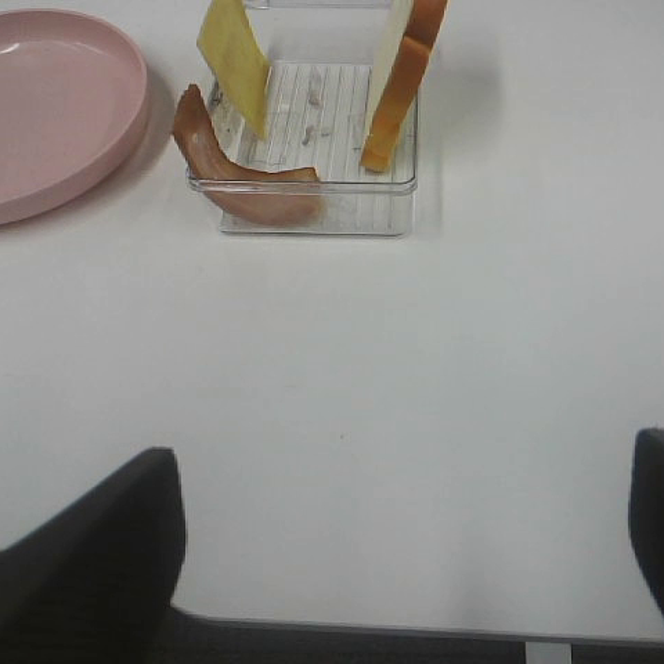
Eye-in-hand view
> Forward gap along the gripper's pointing direction between gripper tips and the cheese seen at x=227, y=44? I need it in centimeters.
Along where the gripper points, the separation between its tips and the cheese seen at x=227, y=44 is 38.6 cm.
> fingertips to the top bread slice under 60 cm? True or false?
True.
> For alignment with the cheese seen at x=227, y=44, is a left correction of the hand required? True or false?
True.
> In the wrist camera's image, what's the vertical gap between the cheese seen at x=227, y=44 and the gripper's pointing direction? I need it in centimeters.
For the arm to point straight at the cheese seen at x=227, y=44, its up/down shift in the gripper's own frame is 7.0 cm up.
